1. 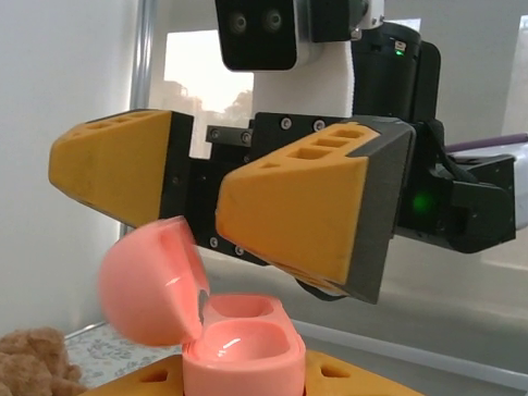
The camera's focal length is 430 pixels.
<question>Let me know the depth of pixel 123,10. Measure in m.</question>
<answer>0.923 metres</answer>
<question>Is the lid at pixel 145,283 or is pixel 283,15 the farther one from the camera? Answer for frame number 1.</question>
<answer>Pixel 283,15</answer>
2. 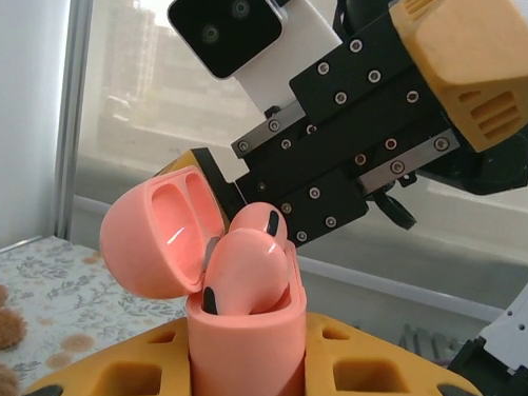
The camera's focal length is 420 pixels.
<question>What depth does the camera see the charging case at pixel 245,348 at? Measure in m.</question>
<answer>0.067 metres</answer>
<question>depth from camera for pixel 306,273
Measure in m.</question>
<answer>0.834 metres</answer>
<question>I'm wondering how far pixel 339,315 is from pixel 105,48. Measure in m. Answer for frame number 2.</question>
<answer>0.723 metres</answer>
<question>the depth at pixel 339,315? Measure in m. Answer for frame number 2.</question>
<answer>0.835 metres</answer>
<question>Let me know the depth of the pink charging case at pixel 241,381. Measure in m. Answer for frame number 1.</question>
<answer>0.063 metres</answer>
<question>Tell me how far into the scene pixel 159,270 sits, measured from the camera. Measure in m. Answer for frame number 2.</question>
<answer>0.070 metres</answer>
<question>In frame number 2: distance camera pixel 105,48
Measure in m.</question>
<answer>0.835 metres</answer>
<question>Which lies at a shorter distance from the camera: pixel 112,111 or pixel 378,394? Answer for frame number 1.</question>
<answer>Pixel 378,394</answer>
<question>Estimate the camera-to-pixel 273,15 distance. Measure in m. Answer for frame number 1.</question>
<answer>0.179 metres</answer>
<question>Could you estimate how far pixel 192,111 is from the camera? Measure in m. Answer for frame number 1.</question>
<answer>0.952 metres</answer>
